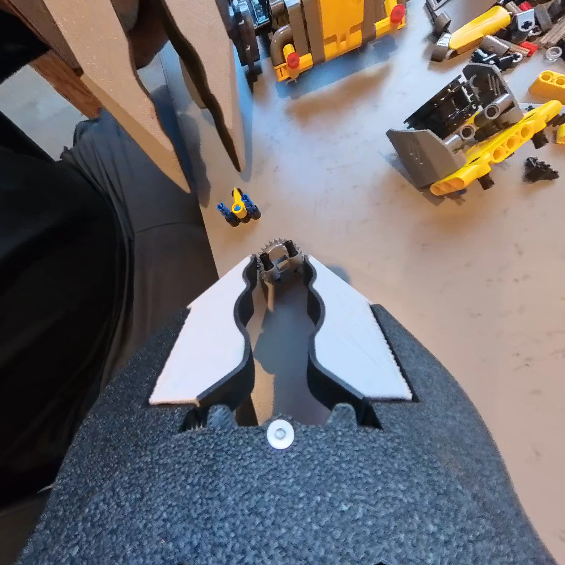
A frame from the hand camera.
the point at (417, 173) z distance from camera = 13.9 centimetres
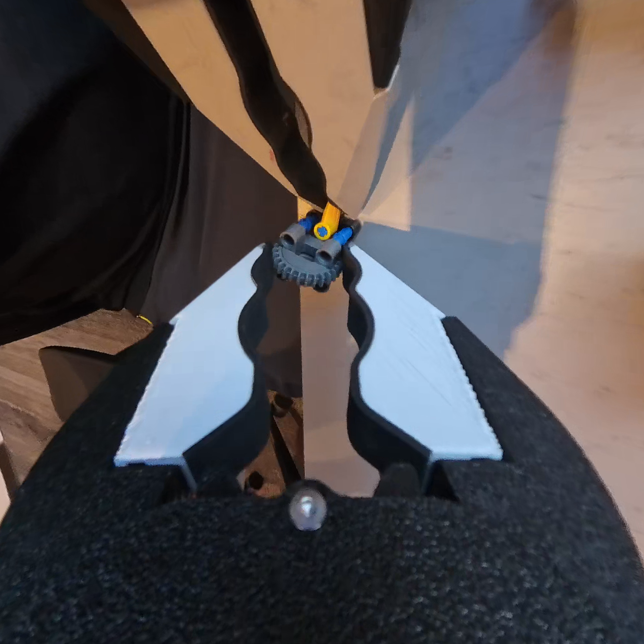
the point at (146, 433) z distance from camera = 6.8 centimetres
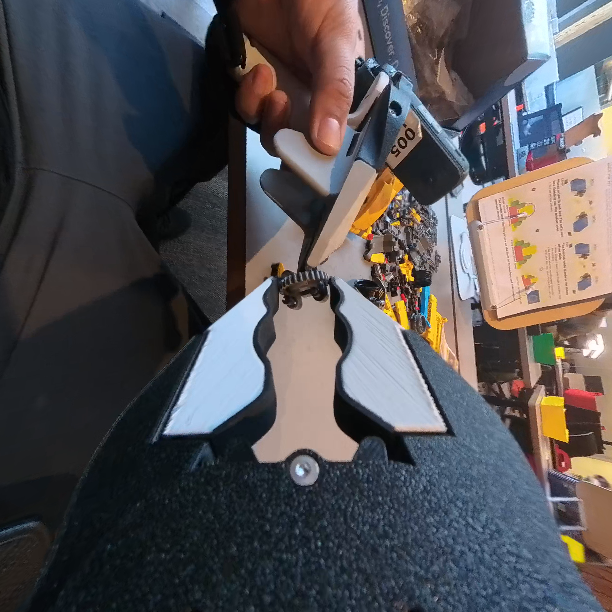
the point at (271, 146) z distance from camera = 17.1 centimetres
